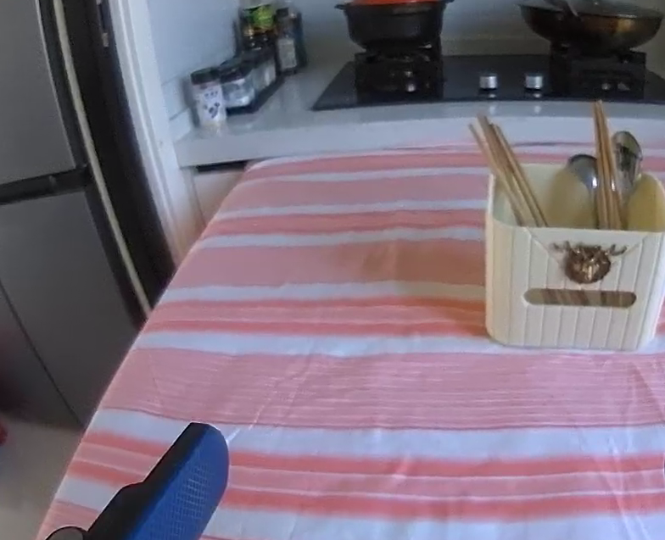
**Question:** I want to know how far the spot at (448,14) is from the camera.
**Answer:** Around 122.5 cm.

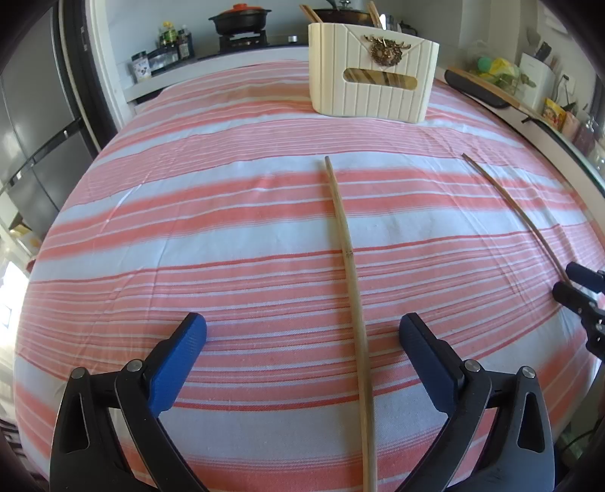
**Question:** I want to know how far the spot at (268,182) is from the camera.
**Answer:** Around 17.4 cm.

